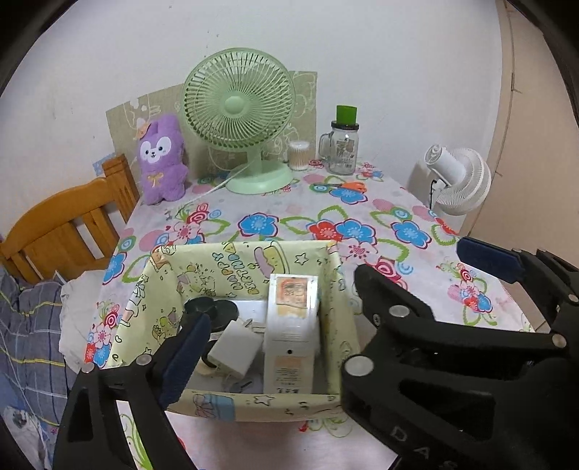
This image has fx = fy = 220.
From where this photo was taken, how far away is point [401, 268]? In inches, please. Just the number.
12.3
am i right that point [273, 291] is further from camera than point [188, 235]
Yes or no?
no
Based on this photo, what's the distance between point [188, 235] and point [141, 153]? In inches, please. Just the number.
10.9
